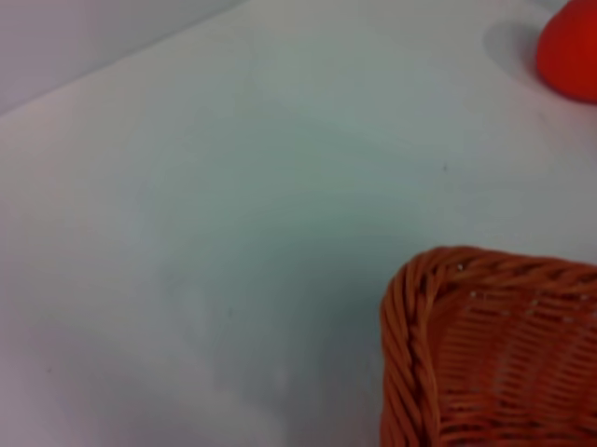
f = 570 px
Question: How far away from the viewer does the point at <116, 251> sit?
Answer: 11.0 in or so.

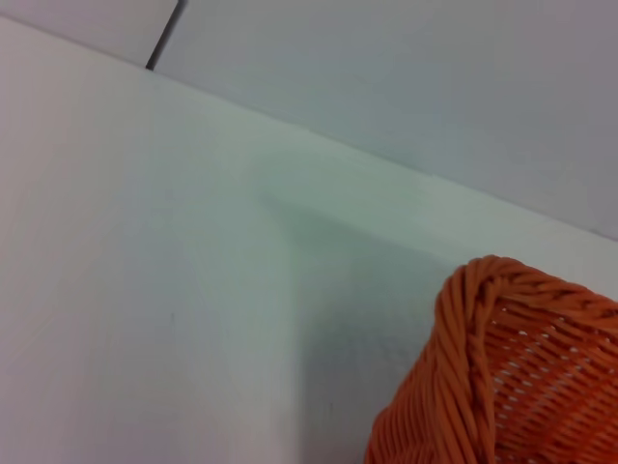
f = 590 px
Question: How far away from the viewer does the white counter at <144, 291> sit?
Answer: 9.4 in or so.

